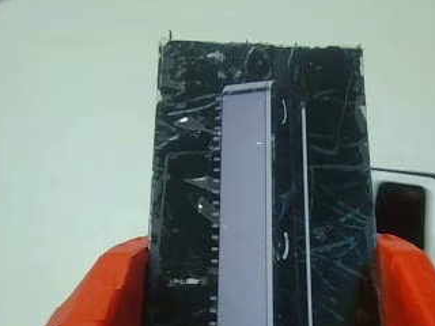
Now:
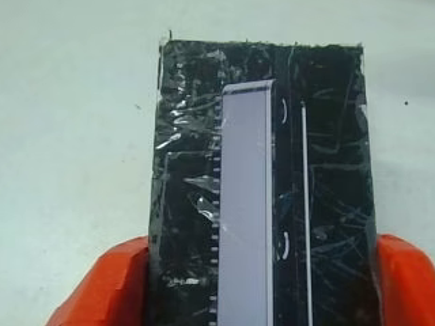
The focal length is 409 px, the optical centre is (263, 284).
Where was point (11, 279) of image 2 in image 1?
hidden
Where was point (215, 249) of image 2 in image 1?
moved
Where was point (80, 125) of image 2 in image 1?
hidden
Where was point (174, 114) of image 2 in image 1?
moved
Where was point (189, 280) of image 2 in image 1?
moved
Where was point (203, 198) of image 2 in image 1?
moved
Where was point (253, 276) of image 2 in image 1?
moved
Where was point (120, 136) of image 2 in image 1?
hidden
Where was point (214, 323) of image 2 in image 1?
moved
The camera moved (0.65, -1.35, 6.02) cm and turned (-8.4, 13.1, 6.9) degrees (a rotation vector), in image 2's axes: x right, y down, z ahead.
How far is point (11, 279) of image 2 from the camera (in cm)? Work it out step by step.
In image 1: hidden, so can't triangulate
Estimated depth: about 15.3 cm
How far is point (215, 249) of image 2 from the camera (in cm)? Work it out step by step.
In image 1: it moved, so can't triangulate
Estimated depth: about 11.0 cm
